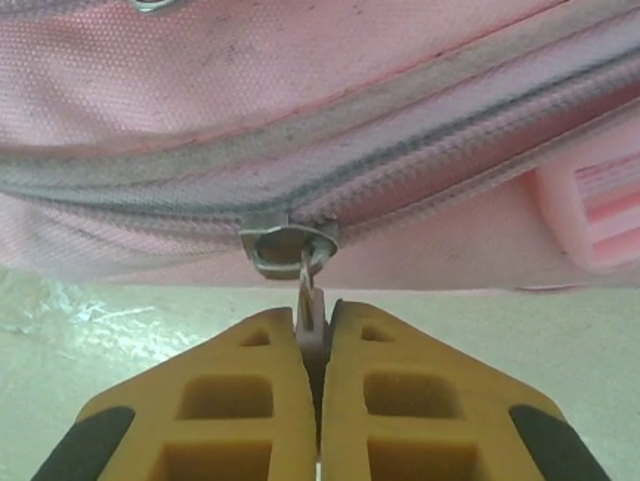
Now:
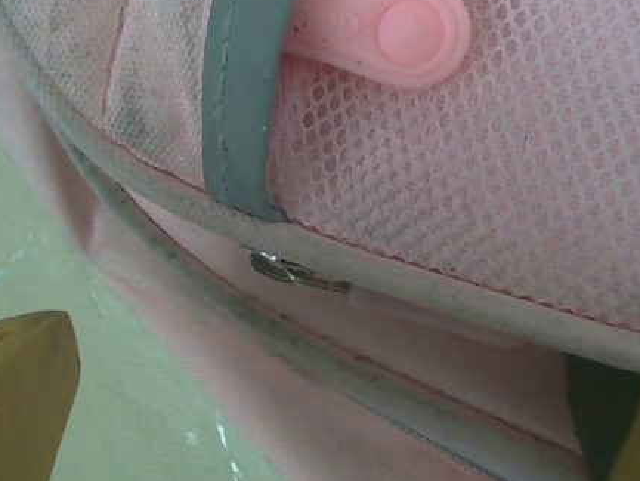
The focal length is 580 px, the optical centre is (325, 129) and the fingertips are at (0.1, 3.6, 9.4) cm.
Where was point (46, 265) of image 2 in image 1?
[8, 362]
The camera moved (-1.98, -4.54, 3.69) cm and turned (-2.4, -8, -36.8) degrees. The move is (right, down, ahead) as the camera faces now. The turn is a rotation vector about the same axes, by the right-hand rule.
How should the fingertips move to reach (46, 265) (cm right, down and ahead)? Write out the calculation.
Match in image 1: (8, 362)
Lens distortion: small
With the camera's turn undone = (8, 362) rotated by (2.4, 8, 36.8) degrees = (43, 128)
Disparity in y = 128 - 265 = -137 px
Pixels from centre = 128 - 129 = -1 px
Depth = (focal length * move down - pixels from centre * move ahead) / disparity = (580 * (-4.54) - (-1) * 3.69) / (-137) = (-2633.2 - (-3.69)) / (-137) = -2629.51 / (-137) = 19.2 cm
Right of the camera = (x - centre x) * depth / focal length = (46 - 325) * 19.2 / 580 = -9.2 cm
Down from the camera = (y - centre y) * depth / focal length = (265 - 129) * 19.2 / 580 = 4.5 cm
From the fingertips = (right, down, depth) - fingertips = (-9.2, 4.5, 19.2) - (0.1, 3.6, 9.4) = (-9.3, 0.9, 9.8) cm
Between the fingers? no
